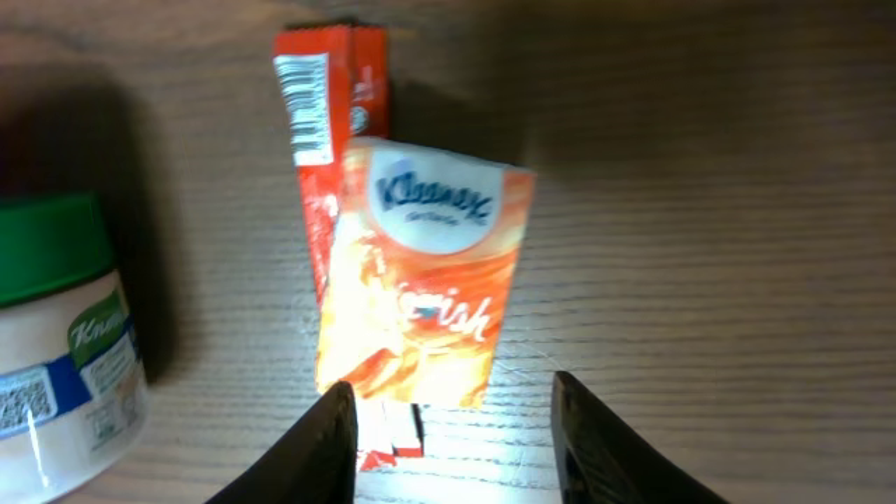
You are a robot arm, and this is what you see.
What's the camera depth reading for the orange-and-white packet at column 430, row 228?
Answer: 11.1 cm
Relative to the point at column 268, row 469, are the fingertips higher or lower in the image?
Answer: higher
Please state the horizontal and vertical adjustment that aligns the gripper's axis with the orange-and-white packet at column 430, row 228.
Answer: left 0.3 cm, up 3.0 cm
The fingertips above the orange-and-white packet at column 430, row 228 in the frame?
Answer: no
